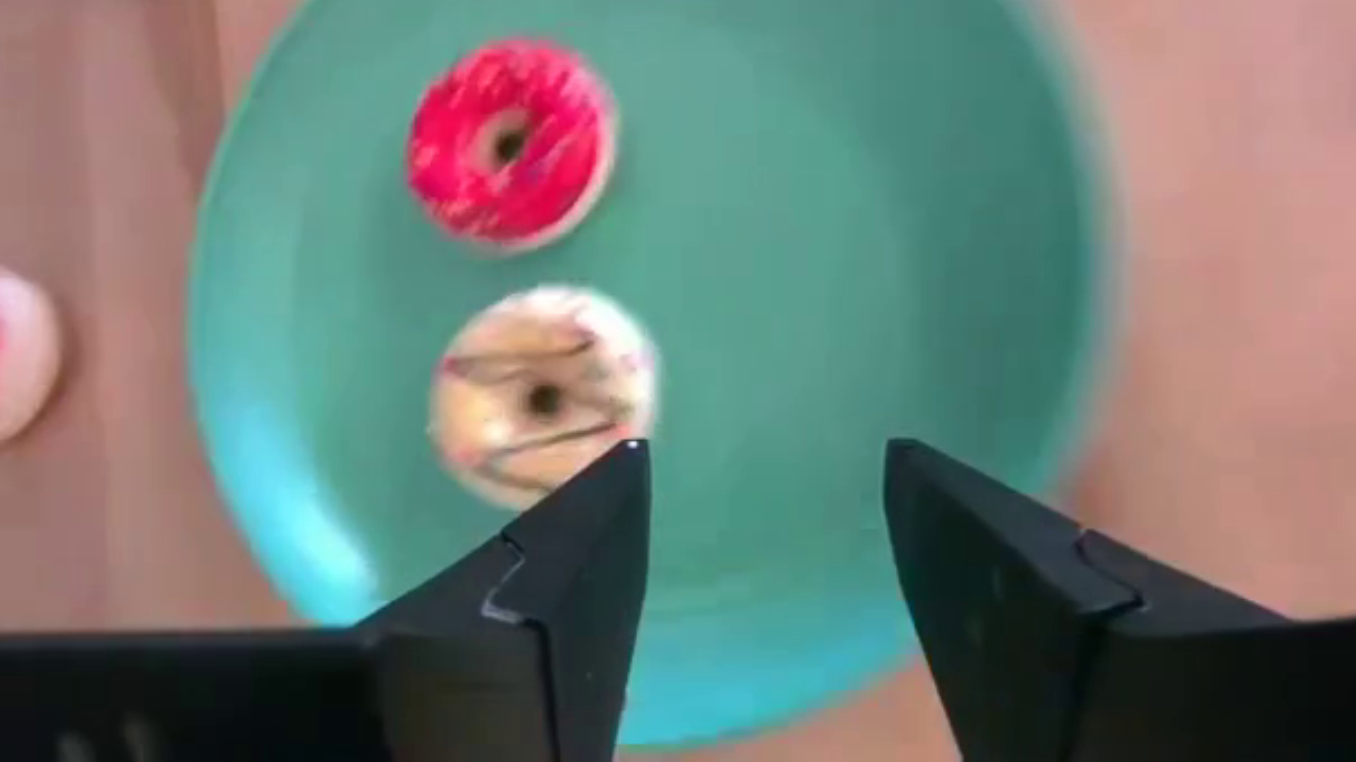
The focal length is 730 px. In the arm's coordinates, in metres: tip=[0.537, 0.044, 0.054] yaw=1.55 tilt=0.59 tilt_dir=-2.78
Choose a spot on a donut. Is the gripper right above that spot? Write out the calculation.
Donut: at (516, 122)
Where the gripper would land: (816, 487)
Offset right in the image ≈ -0.063 m
Offset up in the image ≈ 0.081 m
Image right, in the arm's axes = (cos(yaw), sin(yaw)) = (cos(1.55), sin(1.55)) = (0.021, 1.000)
Image up, in the arm's axes = (-sin(yaw), cos(yaw)) = (-1.000, 0.021)
Move = offset right × image right + offset up × image up = -0.063 × (0.021, 1.000) + 0.081 × (-1.000, 0.021) = (-0.082, -0.061) m
New position = tip + move = (0.537, 0.044) + (-0.082, -0.061) = (0.455, -0.017) m
Distance to move = √((-0.082)² + (-0.061)²) = 0.102 m
Lined up (within 0.02 m)? 0.102 ≥ 0.02, so no
